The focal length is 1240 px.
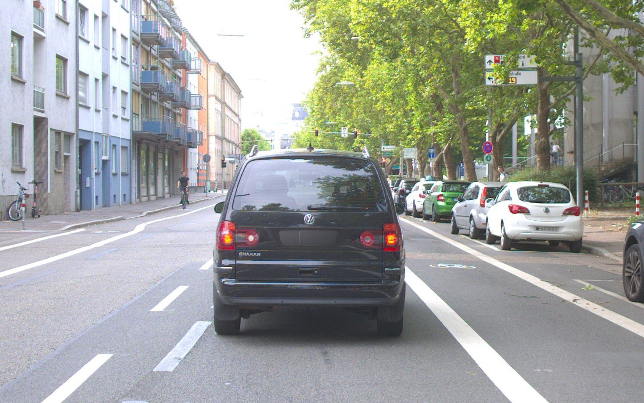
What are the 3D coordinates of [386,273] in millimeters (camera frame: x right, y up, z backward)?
(546, -599, -10414)

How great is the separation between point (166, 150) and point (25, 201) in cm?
3890

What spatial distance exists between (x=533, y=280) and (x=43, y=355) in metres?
9.76

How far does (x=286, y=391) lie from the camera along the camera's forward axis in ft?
28.7

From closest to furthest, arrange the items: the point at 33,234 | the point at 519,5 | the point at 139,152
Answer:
the point at 33,234 → the point at 519,5 → the point at 139,152

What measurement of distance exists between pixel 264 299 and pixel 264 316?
0.28m

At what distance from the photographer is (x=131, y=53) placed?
60.8 m

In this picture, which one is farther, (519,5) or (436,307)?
(519,5)

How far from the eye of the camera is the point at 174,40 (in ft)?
235

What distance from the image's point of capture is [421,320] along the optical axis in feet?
42.5

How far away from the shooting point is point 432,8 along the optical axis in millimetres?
43120

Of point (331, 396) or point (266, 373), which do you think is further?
point (266, 373)

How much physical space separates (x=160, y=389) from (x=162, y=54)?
6571 cm

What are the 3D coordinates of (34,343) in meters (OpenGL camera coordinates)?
(-2.58, -1.27, -11.12)

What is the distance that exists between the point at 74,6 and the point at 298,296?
40.0 meters

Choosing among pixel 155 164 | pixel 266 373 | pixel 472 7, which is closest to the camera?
pixel 266 373

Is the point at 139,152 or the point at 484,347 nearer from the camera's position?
the point at 484,347

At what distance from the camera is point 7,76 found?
123ft

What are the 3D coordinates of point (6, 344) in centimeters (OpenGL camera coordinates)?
(-279, -125, -1094)

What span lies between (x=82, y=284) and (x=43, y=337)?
17.9 feet

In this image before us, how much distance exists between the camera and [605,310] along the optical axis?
14421 millimetres

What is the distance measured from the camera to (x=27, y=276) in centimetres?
1828

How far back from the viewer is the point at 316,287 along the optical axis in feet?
33.8
